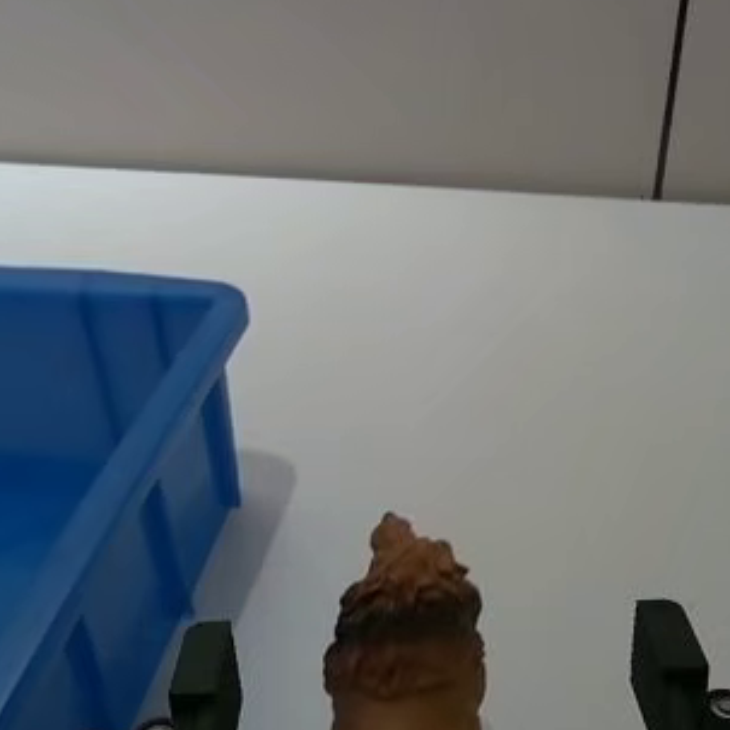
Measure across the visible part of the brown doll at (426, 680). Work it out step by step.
Actual size ≈ 3.3 cm
Edges: (324, 680), (485, 680)
Size in the image = 485 - 324 = 161 px
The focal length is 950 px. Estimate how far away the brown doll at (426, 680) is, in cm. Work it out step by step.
Depth = focal length * actual size / size in the image = 950 * 3.3 / 161 = 19.5 cm
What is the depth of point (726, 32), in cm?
46.2
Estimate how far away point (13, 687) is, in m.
0.171
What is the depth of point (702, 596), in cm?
28.6
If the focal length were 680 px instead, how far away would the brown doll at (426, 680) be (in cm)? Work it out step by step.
Depth = focal length * actual size / size in the image = 680 * 3.3 / 161 = 13.9 cm
